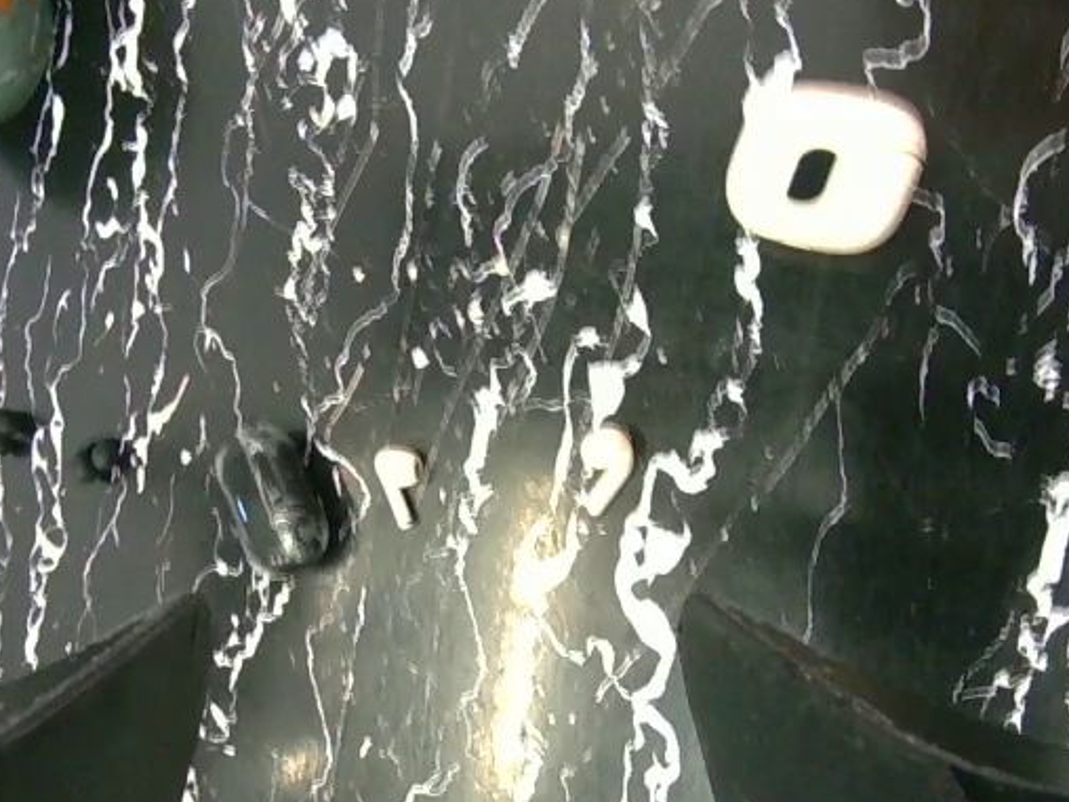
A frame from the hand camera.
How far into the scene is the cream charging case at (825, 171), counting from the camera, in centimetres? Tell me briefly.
The cream charging case at (825, 171) sits 24.8 cm from the camera.

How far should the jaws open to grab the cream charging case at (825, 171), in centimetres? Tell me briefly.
Side to side, the width of the cream charging case at (825, 171) is about 5.5 cm.

